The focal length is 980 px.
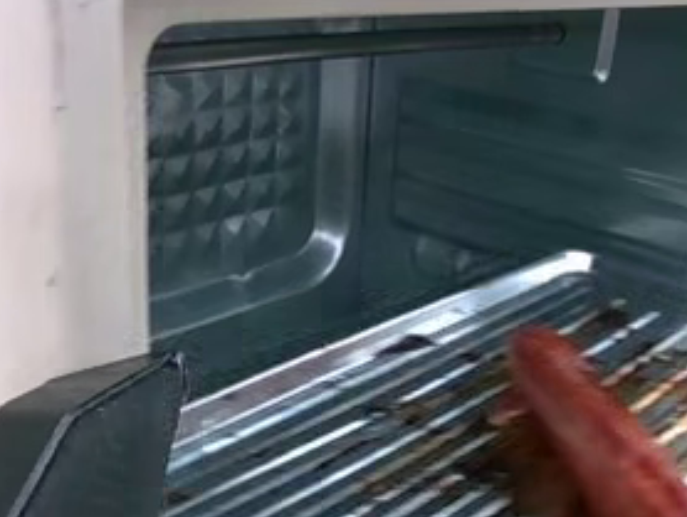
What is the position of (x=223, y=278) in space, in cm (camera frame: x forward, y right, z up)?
(45.3, -5.4, -1.0)

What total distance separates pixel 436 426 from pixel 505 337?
2.68 inches

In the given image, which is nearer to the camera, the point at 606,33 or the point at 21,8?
the point at 21,8

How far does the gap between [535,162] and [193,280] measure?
0.16 meters

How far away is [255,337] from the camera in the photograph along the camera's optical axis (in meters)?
0.46

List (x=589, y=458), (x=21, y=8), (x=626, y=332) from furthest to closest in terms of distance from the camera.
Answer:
1. (x=626, y=332)
2. (x=589, y=458)
3. (x=21, y=8)

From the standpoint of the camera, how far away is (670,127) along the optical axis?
385 mm

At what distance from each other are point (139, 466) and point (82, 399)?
0.46 inches

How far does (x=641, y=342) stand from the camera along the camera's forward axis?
348 millimetres

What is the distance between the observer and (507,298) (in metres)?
0.38

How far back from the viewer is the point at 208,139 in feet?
1.42

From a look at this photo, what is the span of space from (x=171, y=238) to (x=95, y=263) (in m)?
0.31

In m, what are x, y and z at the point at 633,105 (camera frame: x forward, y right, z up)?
(0.396, 0.119, 0.063)

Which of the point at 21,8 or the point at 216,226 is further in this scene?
the point at 216,226

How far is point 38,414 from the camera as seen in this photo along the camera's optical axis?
8.1 centimetres

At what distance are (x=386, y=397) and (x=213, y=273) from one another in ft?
0.53

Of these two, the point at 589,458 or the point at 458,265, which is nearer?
the point at 589,458

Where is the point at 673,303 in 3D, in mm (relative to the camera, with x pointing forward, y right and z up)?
(374, 130, -17)

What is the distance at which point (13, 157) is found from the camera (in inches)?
5.04

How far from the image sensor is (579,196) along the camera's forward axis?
418mm

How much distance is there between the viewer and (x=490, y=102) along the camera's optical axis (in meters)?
0.44

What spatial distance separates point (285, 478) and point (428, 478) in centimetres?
4.0

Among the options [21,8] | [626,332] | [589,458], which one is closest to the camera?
[21,8]
